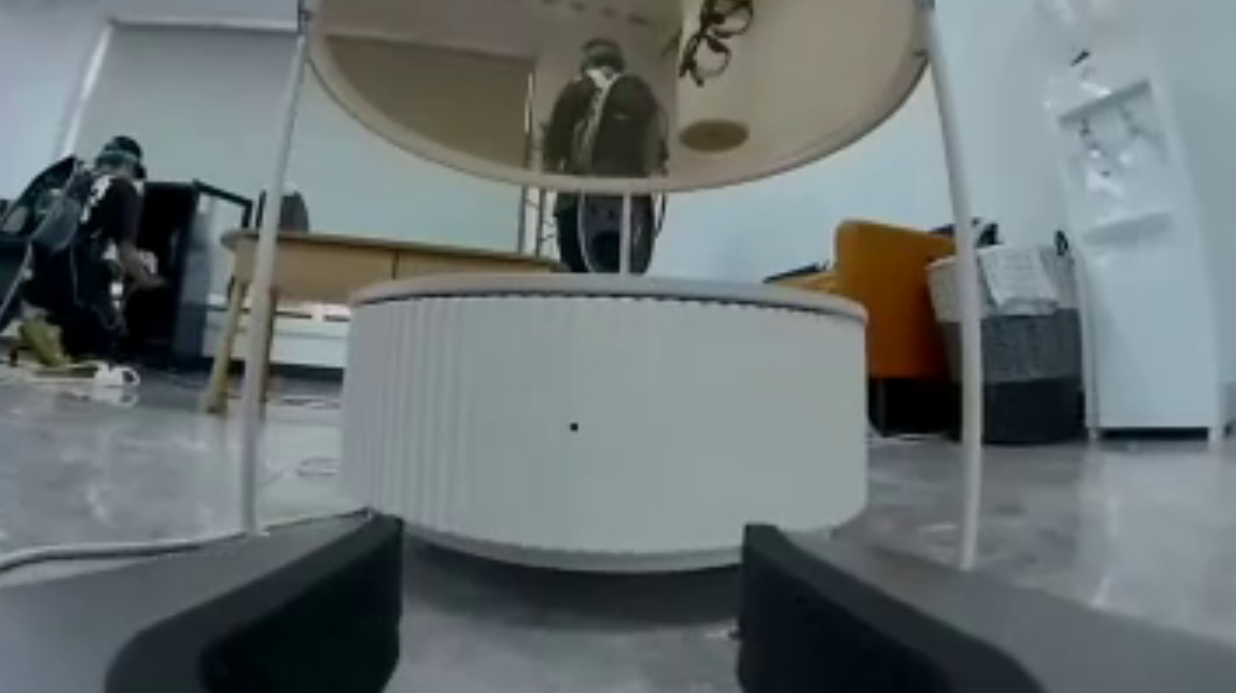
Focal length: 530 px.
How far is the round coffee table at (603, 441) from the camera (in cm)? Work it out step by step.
True size: about 15.7 cm
Opposite edges: (603, 278), (603, 572)
Size in the image = 572 - 278 = 294 px
Distance = focal length * true size / size in the image = 530 * 15.7 / 294 = 28.3 cm
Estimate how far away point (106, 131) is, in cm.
313.5
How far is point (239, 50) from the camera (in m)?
3.490
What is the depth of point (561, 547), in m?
0.256
